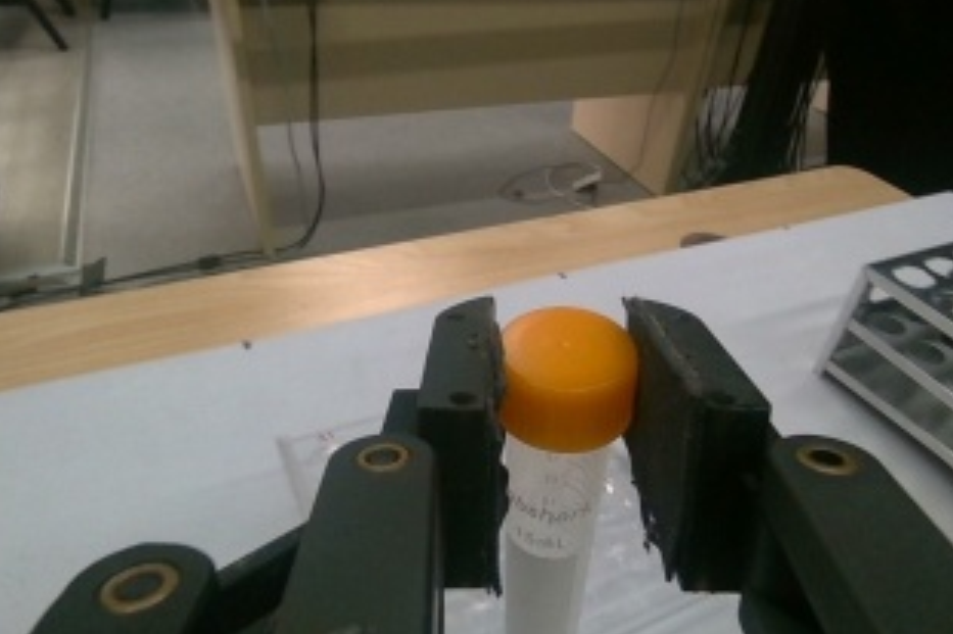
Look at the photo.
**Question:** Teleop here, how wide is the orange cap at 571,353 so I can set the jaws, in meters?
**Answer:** 0.019m

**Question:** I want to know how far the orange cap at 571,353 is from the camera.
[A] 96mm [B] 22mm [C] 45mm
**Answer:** [A]

